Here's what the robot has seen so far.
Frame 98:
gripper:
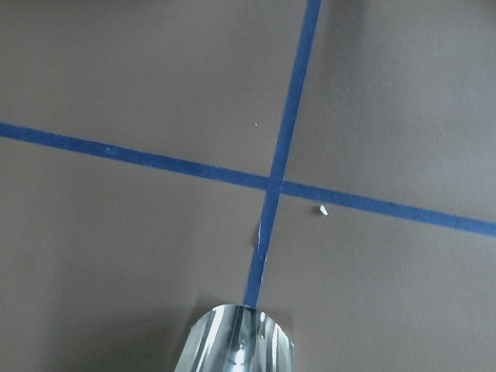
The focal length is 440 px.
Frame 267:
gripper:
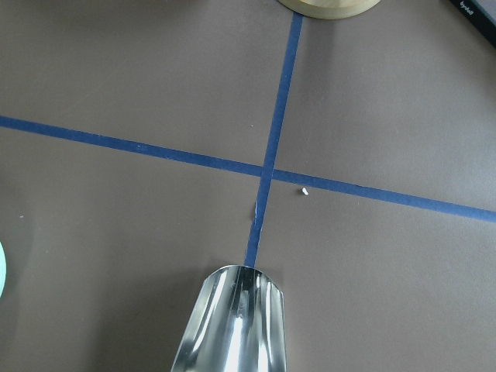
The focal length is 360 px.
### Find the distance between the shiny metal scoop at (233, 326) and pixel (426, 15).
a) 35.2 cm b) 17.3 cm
a

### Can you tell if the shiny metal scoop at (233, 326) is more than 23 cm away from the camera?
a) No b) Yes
b

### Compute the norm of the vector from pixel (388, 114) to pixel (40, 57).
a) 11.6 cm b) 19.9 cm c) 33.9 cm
c

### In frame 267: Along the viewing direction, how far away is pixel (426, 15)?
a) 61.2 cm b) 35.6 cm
b

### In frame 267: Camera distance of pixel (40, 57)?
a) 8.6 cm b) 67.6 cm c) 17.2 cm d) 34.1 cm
d

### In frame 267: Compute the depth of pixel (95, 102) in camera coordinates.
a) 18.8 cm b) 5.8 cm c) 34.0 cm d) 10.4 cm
c

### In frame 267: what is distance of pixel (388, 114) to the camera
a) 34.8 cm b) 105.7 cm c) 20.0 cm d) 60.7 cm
a

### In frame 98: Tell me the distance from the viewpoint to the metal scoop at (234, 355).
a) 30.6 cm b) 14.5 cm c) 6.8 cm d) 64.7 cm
a

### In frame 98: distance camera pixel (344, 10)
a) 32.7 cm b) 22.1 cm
a

